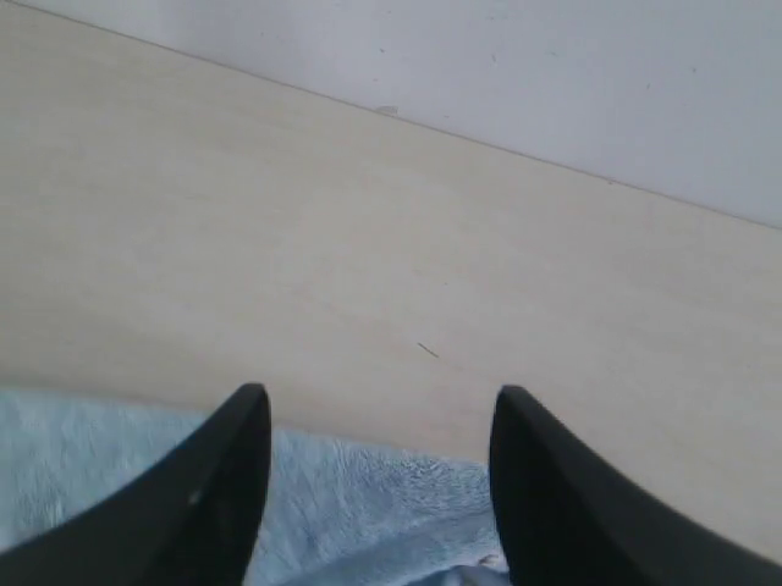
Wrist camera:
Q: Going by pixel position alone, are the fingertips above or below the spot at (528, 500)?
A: above
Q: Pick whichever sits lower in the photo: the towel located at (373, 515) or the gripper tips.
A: the towel located at (373, 515)
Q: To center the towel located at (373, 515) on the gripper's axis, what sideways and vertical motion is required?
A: left: 0.7 centimeters; down: 19.5 centimeters
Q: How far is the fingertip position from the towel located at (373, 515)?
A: 27.0 centimeters
